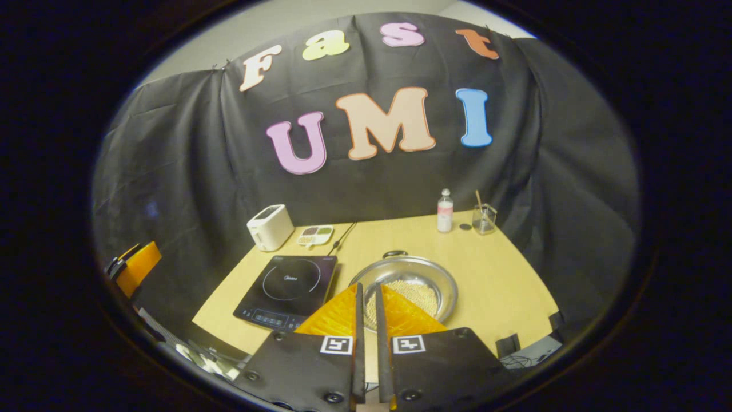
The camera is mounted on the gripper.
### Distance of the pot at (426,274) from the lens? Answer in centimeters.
Seen from the camera, the pot at (426,274) lies at a depth of 45.4 cm.

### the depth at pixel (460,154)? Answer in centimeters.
Along the camera's viewing axis, pixel (460,154) is 72.1 cm out.

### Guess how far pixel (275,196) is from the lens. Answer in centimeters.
Pixel (275,196) is at a depth of 80.5 cm.

